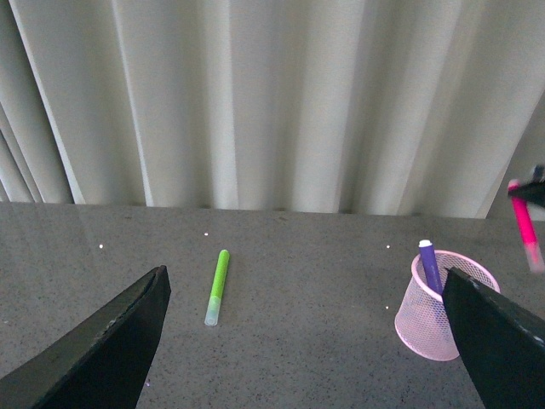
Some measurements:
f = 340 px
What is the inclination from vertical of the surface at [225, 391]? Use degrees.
90
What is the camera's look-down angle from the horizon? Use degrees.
31
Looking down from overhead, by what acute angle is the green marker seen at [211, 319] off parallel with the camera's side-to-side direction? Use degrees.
88
